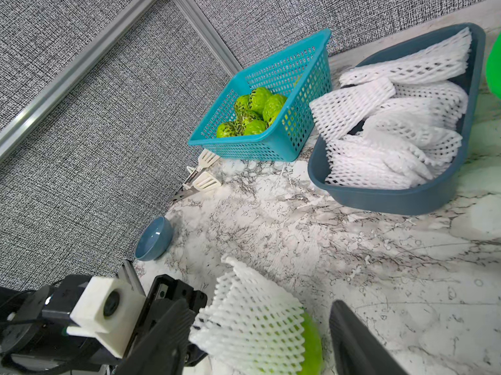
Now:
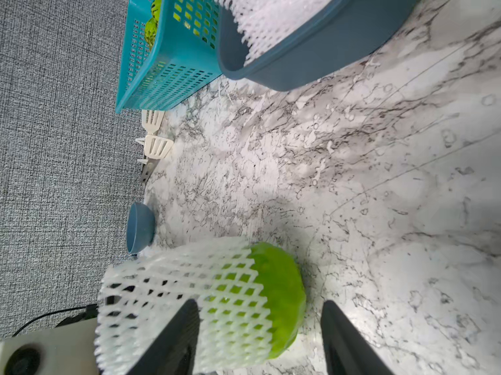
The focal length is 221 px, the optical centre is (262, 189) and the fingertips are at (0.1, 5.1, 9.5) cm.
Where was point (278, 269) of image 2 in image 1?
[311, 333]
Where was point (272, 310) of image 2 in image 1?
[305, 360]
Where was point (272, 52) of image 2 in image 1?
[356, 190]
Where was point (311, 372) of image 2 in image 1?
out of view
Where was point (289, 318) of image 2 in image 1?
[311, 373]
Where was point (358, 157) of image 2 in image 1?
[387, 277]
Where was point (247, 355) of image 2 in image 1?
out of view
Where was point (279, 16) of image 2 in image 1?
[365, 171]
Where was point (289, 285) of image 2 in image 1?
[316, 349]
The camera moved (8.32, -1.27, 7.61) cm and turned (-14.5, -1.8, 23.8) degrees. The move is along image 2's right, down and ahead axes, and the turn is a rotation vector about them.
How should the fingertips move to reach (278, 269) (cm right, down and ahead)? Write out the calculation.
Match in image 1: (311, 333)
Lens distortion: small
Corrected for the turn = (311, 333) rotated by (14.5, 1.8, -23.8) degrees = (351, 237)
Parallax in x = 351 - 278 = 73 px
Pixels from centre = 351 - 262 = 89 px
Depth = (focal length × move right - pixels from centre × move ahead) / parallax = (221 × 8.32 - 89 × 7.61) / 73 = (1838.72 - 677.29) / 73 = 1161.43 / 73 = 15.9 cm
Right of the camera ≈ 1.1 cm
Down from the camera ≈ 5.4 cm
From the fingertips = (right, down, depth) - fingertips = (1.1, 5.4, 15.9) - (0.1, 5.1, 9.5) = (1.0, 0.3, 6.4) cm
Would the fingertips close on that exact spot? no
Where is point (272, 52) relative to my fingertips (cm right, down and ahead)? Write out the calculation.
Match in image 1: (356, 190)
Lens distortion: small
Corrected for the turn = (356, 190) rotated by (14.5, 1.8, -23.8) degrees = (349, 91)
Parallax in x = 349 - 272 = 77 px
Pixels from centre = 349 - 262 = 87 px
Depth = (focal length × move right - pixels from centre × move ahead) / parallax = (221 × 8.32 - 87 × 7.61) / 77 = (1838.72 - 662.07) / 77 = 1176.65 / 77 = 15.3 cm
Right of the camera ≈ 0.7 cm
Down from the camera ≈ -8.9 cm
From the fingertips = (right, down, depth) - fingertips = (0.7, -8.9, 15.3) - (0.1, 5.1, 9.5) = (0.6, -14.0, 5.8) cm
Would the fingertips close on that exact spot? no
